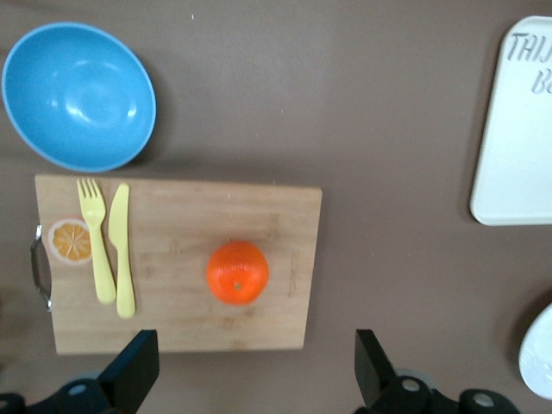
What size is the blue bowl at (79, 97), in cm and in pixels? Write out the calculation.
Physical span ≈ 13.4 cm
Endpoints: (29, 146), (127, 48)
Span in pixels = sqrt((127 - 29)^2 + (146 - 48)^2) = 139 px
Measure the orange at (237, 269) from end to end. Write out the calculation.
Physical span ≈ 7.4 cm
Endpoints: (237, 241), (237, 304)
Span in pixels = 304 - 241 = 63 px
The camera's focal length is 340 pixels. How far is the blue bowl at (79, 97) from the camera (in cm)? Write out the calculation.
Distance from the camera = focal length * physical span / span in pixels = 340 * 13.4 / 139 = 32.8 cm
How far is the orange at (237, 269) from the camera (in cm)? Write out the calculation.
Distance from the camera = focal length * physical span / span in pixels = 340 * 7.4 / 63 = 39.9 cm
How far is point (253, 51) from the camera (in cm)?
37.3
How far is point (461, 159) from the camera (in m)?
0.447
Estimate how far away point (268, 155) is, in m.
0.409
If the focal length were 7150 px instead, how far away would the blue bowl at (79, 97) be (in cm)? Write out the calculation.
Distance from the camera = focal length * physical span / span in pixels = 7150 * 13.4 / 139 = 689.3 cm
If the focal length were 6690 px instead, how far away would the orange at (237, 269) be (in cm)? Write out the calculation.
Distance from the camera = focal length * physical span / span in pixels = 6690 * 7.4 / 63 = 785.8 cm
